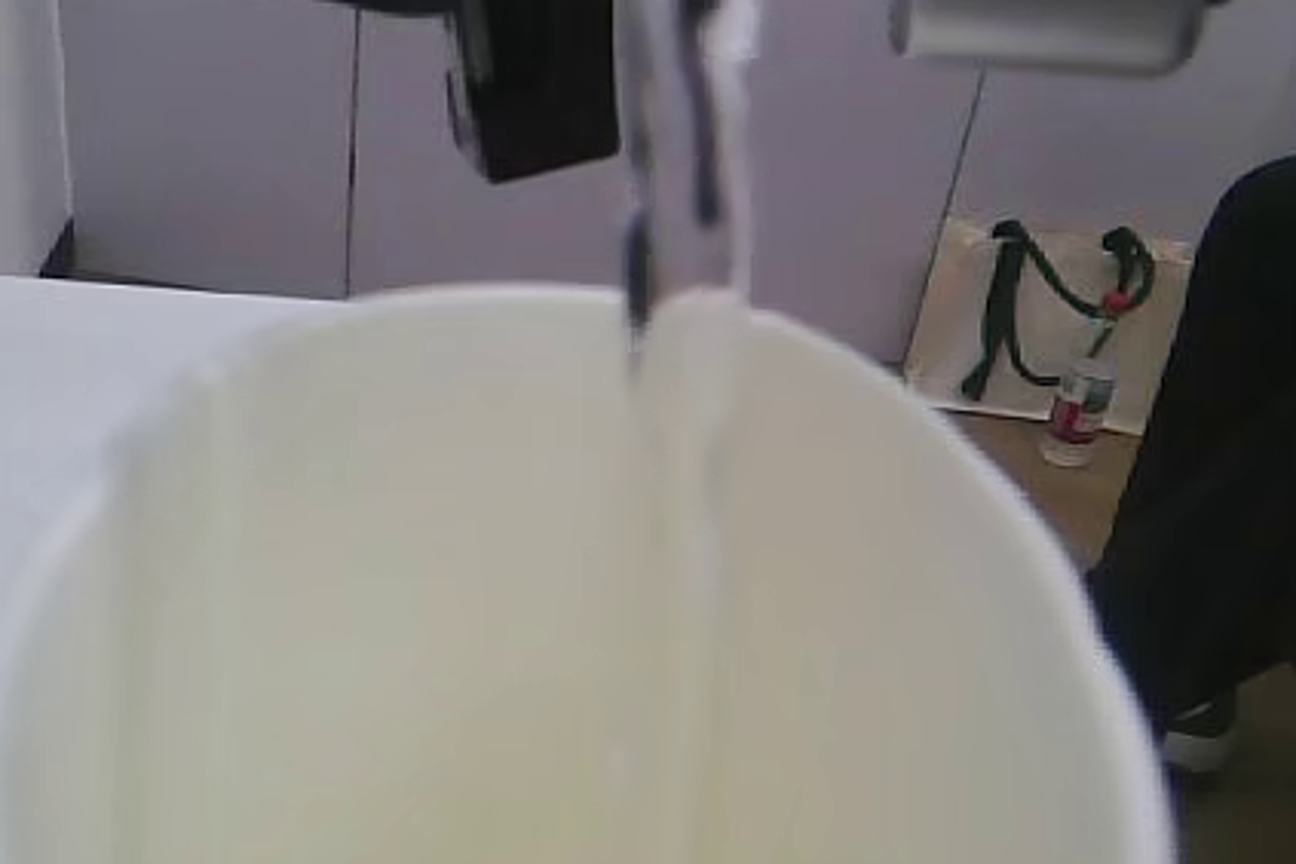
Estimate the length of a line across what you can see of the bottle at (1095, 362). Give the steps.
True size ≈ 25.1 cm
Opposite edges: (1062, 464), (1119, 292)
Size in the image = √((1119 − 1062)² + (464 − 292)²) = 181 px
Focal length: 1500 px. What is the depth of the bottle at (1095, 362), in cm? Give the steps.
Depth = focal length × true size / size in the image = 1500 × 25.1 / 181 = 208.0 cm
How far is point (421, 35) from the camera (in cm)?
187.6
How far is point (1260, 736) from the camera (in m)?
1.56
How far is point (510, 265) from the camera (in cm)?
205.1
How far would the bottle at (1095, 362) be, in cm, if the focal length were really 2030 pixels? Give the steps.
Depth = focal length × true size / size in the image = 2030 × 25.1 / 181 = 281.5 cm
